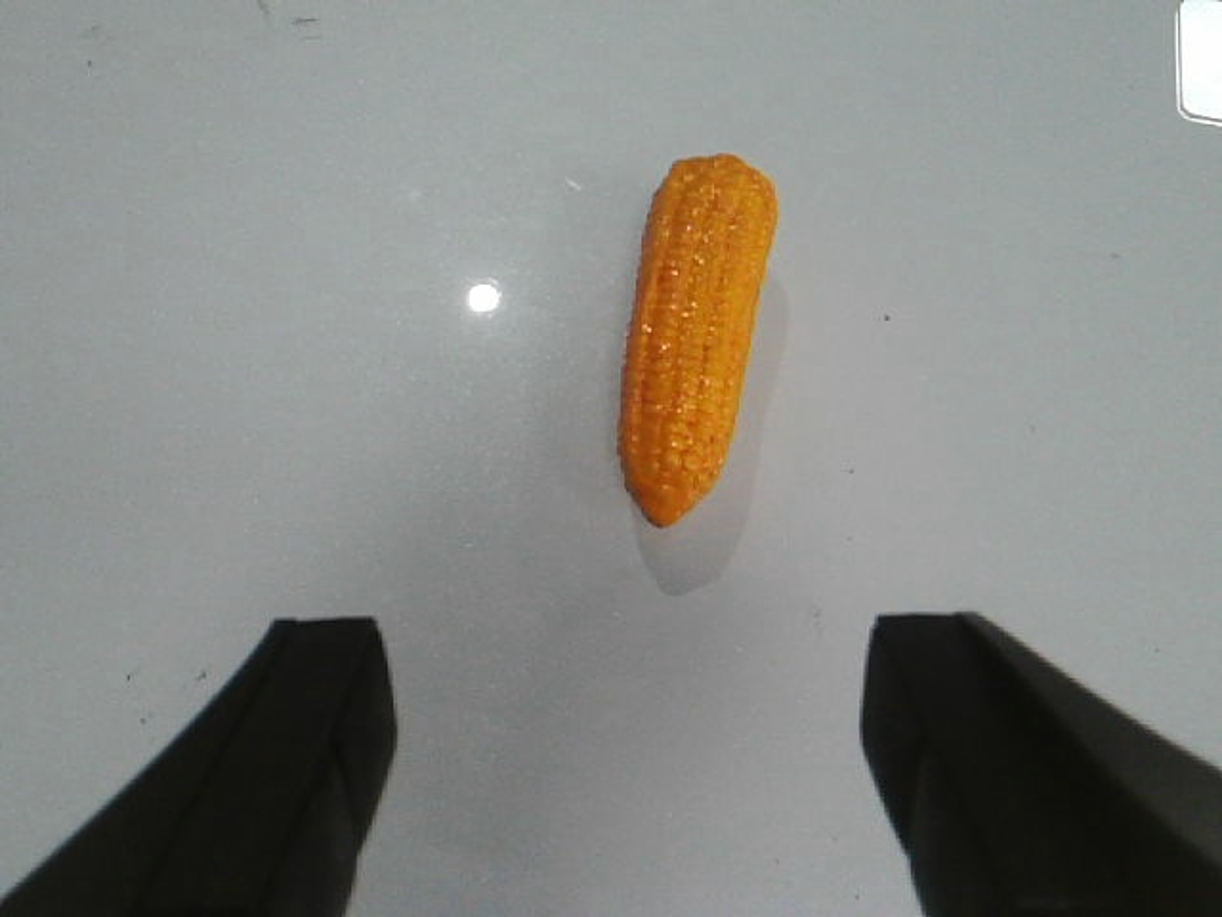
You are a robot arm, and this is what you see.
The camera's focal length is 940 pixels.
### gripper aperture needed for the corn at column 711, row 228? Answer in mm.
41 mm

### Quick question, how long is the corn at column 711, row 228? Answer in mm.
134 mm

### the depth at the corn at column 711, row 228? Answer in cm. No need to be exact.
32 cm

